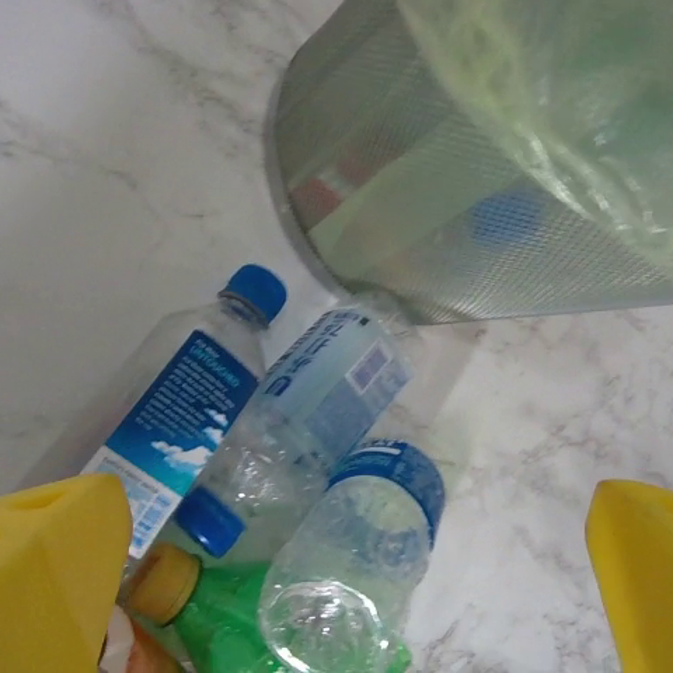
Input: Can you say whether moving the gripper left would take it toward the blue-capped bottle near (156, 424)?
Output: Yep.
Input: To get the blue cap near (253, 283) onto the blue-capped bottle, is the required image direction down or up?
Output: down
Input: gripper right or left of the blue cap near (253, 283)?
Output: right
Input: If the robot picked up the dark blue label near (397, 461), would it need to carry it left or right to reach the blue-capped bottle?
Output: left
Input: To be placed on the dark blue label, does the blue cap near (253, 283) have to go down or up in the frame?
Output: down
